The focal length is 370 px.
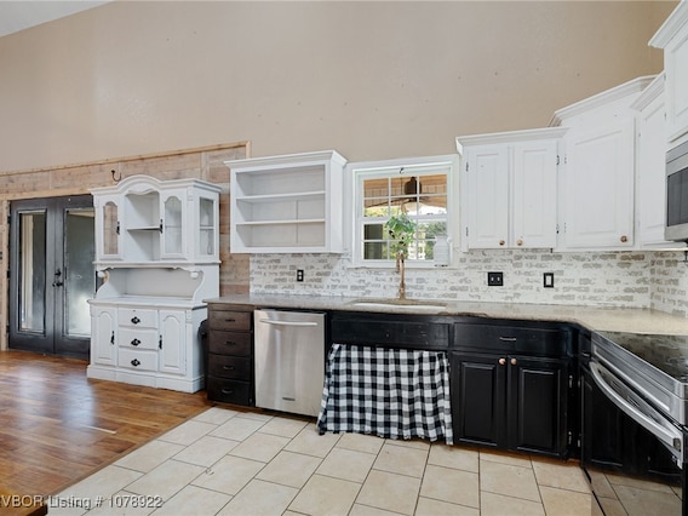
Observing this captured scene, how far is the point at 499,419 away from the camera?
2.36 metres

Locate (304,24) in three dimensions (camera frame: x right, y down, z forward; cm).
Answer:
(-39, -234, 370)

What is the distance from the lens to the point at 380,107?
11.2ft

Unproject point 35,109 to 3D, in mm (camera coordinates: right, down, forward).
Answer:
(-4173, -2016, 5184)

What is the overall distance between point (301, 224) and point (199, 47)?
2387 mm

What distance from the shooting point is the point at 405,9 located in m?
3.32

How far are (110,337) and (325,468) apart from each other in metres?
2.96

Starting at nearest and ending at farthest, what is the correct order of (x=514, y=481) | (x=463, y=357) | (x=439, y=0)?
(x=514, y=481) → (x=463, y=357) → (x=439, y=0)

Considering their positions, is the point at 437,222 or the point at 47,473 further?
the point at 437,222

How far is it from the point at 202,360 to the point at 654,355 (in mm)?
3624

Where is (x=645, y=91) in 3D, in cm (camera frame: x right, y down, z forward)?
(176, -97, 206)

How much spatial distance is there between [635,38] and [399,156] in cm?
199

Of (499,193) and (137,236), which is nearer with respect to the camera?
(499,193)

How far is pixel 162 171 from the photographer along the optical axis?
4.40 m

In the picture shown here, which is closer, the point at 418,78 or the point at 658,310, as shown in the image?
the point at 658,310

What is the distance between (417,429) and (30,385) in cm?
388

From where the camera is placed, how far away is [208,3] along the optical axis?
4131 mm

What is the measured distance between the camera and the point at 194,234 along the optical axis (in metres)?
3.77

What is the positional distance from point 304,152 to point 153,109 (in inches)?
82.6

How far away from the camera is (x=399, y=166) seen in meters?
3.34

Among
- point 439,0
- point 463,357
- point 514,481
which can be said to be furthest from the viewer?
point 439,0

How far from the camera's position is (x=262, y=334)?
10.0ft

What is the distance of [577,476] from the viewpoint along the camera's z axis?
2.12 metres
